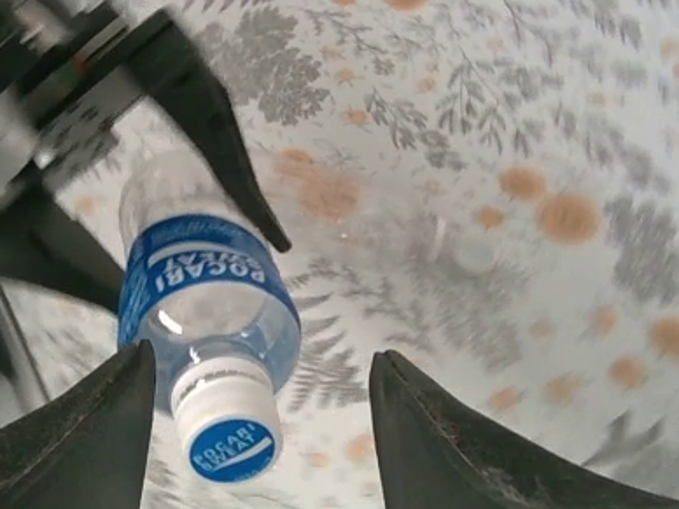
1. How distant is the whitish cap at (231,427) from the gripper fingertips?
4.5 centimetres
